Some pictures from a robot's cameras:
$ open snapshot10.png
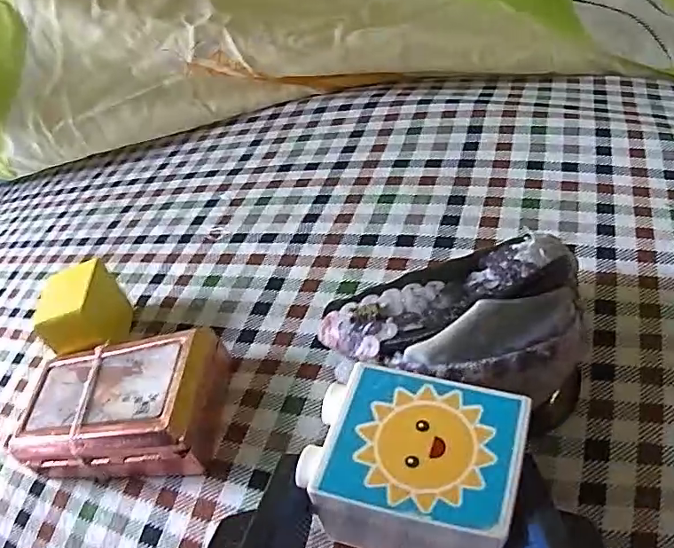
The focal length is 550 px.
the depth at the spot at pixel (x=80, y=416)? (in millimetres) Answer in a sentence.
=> The estimated depth of the spot at pixel (x=80, y=416) from the camera is 149 mm.
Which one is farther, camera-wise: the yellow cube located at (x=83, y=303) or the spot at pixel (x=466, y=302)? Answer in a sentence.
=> When the yellow cube located at (x=83, y=303) and the spot at pixel (x=466, y=302) are compared by camera distance, the farther is the yellow cube located at (x=83, y=303).
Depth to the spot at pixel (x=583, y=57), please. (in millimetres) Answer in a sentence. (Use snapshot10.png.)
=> The spot at pixel (x=583, y=57) is at a depth of 236 mm.
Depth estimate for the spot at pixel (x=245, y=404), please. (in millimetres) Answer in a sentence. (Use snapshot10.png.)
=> From the lens, the spot at pixel (x=245, y=404) is about 157 mm away.
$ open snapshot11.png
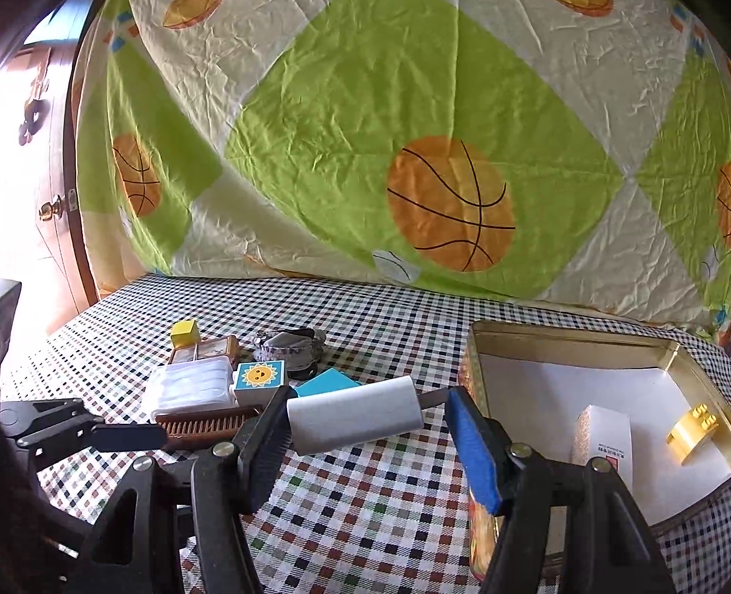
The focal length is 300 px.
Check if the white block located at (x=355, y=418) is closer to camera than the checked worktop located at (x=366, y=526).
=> Yes.
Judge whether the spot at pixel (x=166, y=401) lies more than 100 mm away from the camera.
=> Yes.
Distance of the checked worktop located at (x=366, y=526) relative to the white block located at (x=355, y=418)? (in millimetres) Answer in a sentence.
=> The white block located at (x=355, y=418) and the checked worktop located at (x=366, y=526) are 91 mm apart.
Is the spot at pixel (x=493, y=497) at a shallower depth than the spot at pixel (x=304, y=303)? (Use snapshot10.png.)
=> Yes.
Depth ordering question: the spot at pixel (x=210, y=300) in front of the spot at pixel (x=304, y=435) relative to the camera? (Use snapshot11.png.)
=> No.
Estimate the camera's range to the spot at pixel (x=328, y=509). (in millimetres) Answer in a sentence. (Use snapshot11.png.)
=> The spot at pixel (x=328, y=509) has a depth from the camera of 137 mm.
